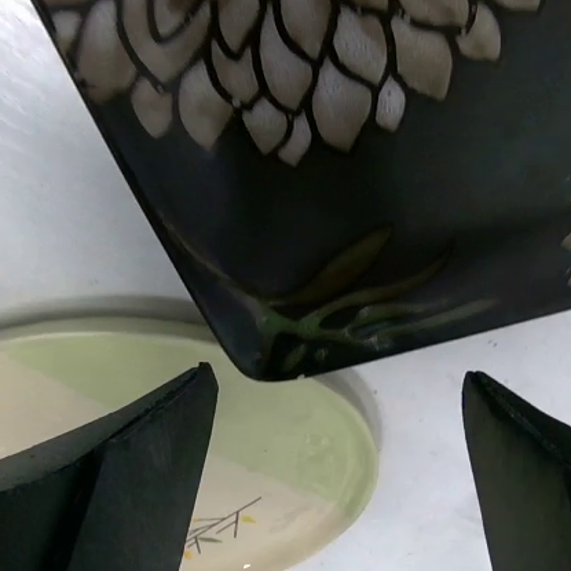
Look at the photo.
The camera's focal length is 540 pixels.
Tell me: does a rightward step of the gripper take it away from the larger cream plate at (288,478)? Reply YES or NO.
Answer: YES
Answer right or left: where is the black square floral plate at (374,168) relative to the larger cream plate at (288,478) in the photo?
Answer: right
Which direction in the image, down or up, should the larger cream plate at (288,478) be moved toward the black square floral plate at (374,168)?
Answer: up
Which is it for the black square floral plate at (374,168) to reach the larger cream plate at (288,478): farther from the camera, or closer to it?
Answer: farther
